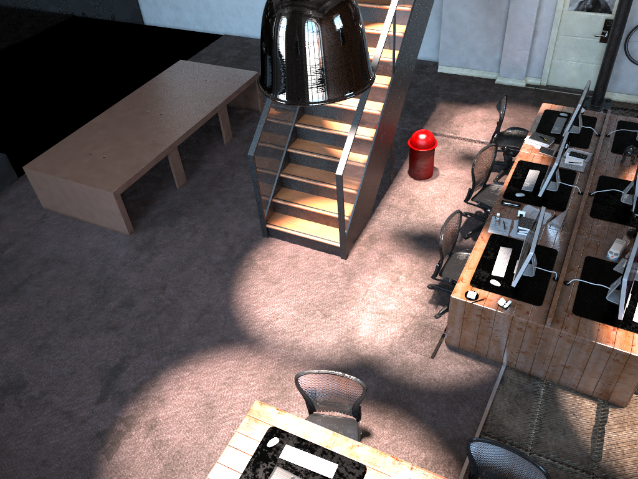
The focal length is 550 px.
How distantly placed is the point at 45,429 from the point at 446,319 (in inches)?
166

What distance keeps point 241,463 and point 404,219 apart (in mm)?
4082

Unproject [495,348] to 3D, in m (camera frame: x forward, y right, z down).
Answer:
(5.47, 1.75, 1.08)

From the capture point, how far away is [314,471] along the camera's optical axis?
4.12 m

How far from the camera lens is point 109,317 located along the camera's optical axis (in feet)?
21.1

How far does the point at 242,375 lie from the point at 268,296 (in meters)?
1.09

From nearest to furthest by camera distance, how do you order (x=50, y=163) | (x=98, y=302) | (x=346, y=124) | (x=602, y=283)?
(x=602, y=283) < (x=98, y=302) < (x=346, y=124) < (x=50, y=163)

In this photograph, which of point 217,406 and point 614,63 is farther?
point 614,63

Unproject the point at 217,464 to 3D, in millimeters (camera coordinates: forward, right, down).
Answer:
(4222, -774, 1721)

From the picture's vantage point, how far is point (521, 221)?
5.92 meters

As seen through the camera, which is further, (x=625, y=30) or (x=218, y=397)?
(x=625, y=30)

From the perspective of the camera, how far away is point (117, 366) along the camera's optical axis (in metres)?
5.89

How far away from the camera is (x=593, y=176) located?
657cm

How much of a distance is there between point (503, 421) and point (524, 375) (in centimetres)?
58

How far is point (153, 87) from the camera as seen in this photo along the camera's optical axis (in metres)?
9.21

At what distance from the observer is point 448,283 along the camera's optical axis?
585cm

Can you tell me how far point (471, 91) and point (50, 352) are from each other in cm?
781

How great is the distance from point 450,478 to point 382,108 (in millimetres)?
4205

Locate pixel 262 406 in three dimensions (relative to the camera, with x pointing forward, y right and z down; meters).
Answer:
(4.57, -0.47, 1.38)

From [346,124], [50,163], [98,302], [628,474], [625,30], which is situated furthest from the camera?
[625,30]

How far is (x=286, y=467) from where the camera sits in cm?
416

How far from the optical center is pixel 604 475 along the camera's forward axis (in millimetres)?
4689

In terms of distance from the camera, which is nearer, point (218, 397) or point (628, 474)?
point (628, 474)
